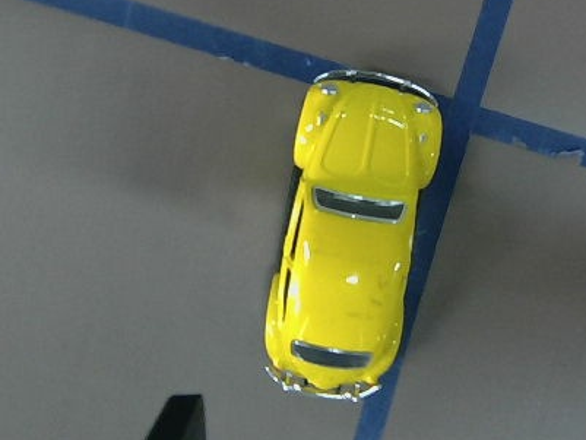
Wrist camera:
* **sideways and up-down TCP shift to the yellow beetle car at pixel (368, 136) (cm; use signs: + is right and up):** [-0.8, 6.3]
* **measured depth of the yellow beetle car (cm):** 19.2
